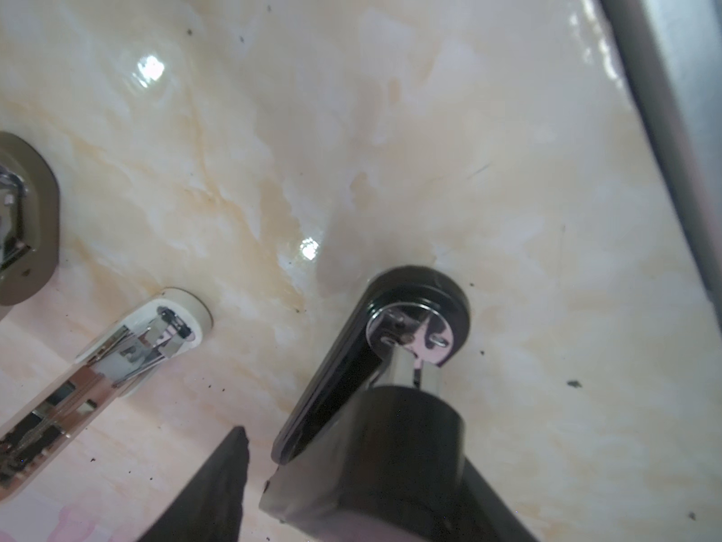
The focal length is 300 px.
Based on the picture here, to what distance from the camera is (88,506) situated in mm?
389

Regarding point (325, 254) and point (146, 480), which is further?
point (146, 480)

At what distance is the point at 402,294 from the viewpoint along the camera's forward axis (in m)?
0.098

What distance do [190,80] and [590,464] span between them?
0.663 ft

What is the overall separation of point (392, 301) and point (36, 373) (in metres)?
0.266

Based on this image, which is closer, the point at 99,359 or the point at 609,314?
the point at 609,314

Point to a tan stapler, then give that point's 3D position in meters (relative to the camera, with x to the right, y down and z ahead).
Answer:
(2, 225), at (-0.130, -0.016, 0.098)

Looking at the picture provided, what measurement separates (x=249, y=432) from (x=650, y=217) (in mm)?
204

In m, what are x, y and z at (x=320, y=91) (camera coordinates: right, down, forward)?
(-0.011, -0.043, 0.077)

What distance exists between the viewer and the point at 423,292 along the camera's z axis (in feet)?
0.318

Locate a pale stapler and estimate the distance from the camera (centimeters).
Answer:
(100, 375), 13.2 centimeters

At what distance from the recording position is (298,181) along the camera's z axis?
91 millimetres

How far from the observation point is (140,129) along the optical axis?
0.089 metres

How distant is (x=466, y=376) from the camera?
0.406 feet

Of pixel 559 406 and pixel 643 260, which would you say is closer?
pixel 643 260

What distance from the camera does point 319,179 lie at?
90mm

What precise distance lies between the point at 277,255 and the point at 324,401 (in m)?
0.066

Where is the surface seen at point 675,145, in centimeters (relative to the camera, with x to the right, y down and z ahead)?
(7.0, -2.6, 7.4)

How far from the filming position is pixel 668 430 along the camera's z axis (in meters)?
0.121

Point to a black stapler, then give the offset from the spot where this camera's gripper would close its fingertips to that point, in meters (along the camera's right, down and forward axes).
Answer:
(335, 371), offset (-0.001, -0.014, 0.027)
